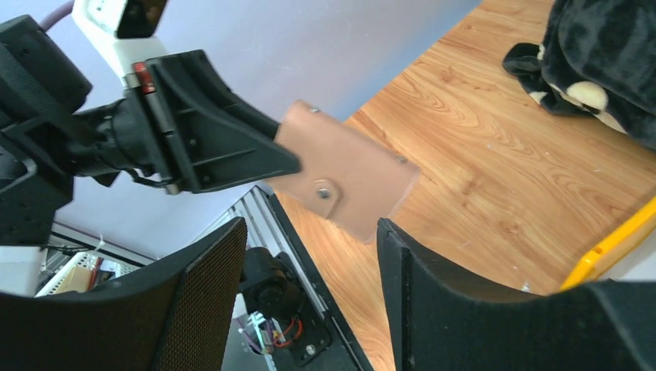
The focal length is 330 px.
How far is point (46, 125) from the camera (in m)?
0.248
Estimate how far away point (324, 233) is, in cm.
61.9
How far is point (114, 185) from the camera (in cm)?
63.3
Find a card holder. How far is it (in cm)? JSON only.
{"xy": [353, 182], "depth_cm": 24.5}
